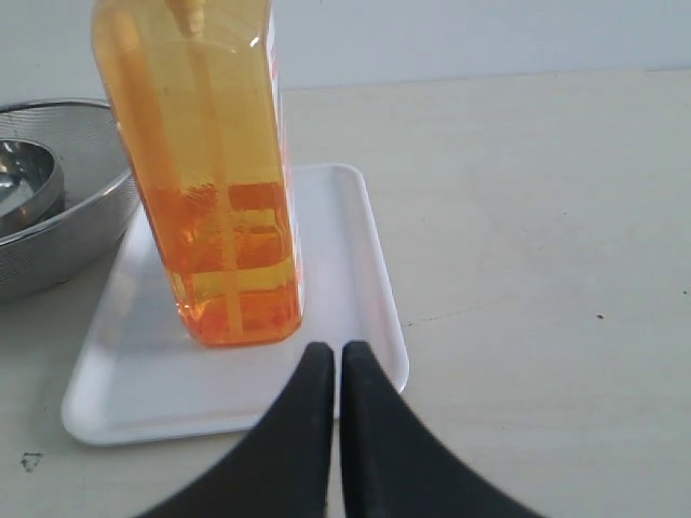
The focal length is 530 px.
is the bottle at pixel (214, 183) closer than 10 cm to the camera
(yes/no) no
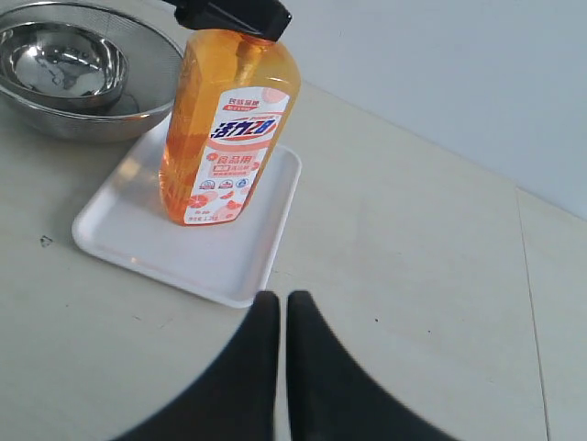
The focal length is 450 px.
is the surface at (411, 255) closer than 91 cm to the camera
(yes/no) yes
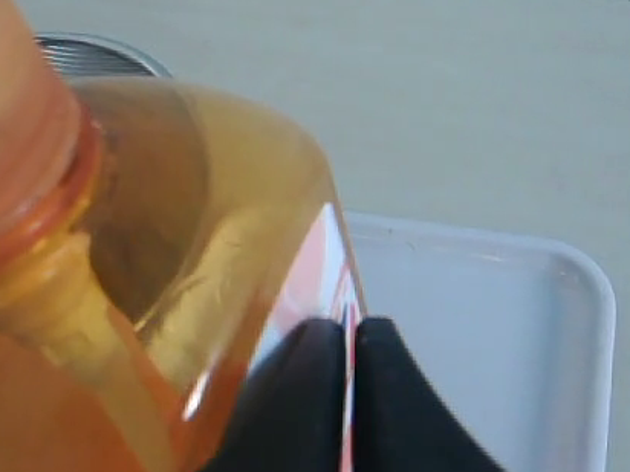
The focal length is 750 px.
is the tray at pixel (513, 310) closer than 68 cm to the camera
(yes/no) yes
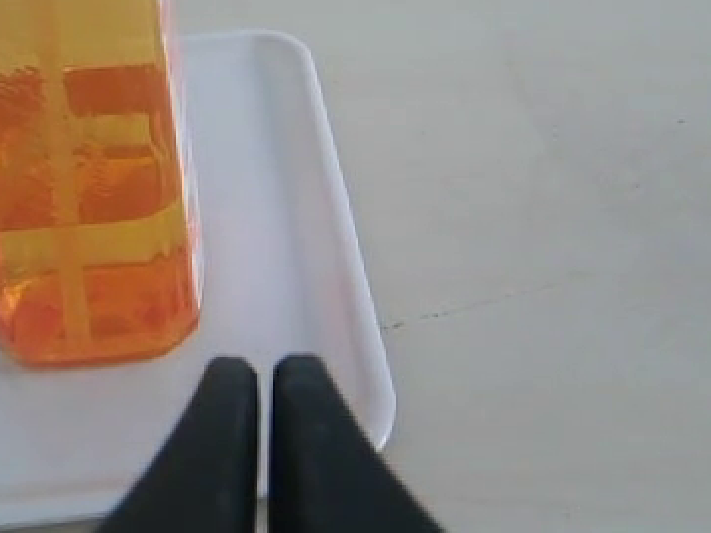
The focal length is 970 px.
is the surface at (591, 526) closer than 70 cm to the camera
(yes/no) yes
